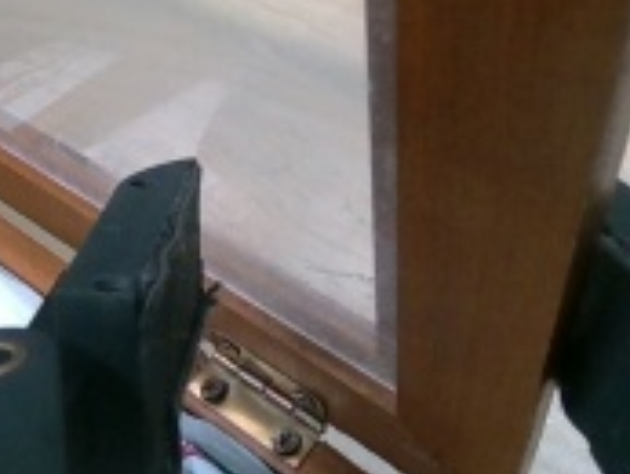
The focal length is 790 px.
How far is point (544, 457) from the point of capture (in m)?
0.176

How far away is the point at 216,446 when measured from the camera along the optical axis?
0.440 feet

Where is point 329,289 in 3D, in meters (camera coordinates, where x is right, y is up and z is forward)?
(0.002, -0.006, 0.096)

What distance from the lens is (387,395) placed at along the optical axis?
3.95 inches

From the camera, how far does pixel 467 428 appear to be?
0.299 feet

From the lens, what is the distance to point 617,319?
0.247 feet

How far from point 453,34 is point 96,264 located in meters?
0.039

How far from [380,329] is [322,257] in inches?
0.42

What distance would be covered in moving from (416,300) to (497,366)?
10 millimetres

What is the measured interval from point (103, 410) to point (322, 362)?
4.2cm

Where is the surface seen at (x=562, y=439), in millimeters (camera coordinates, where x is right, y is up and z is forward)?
(54, -44, 178)

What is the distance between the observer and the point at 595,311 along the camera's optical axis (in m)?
0.079

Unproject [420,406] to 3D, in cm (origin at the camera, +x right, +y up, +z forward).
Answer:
(1.2, -1.9, 9.5)

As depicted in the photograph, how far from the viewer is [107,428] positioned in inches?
2.89

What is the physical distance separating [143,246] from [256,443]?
63 millimetres

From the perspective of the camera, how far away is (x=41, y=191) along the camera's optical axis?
154 mm

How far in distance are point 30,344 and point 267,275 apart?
1.71 inches

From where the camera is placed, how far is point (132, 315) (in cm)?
7.0

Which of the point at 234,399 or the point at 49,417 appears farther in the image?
the point at 234,399
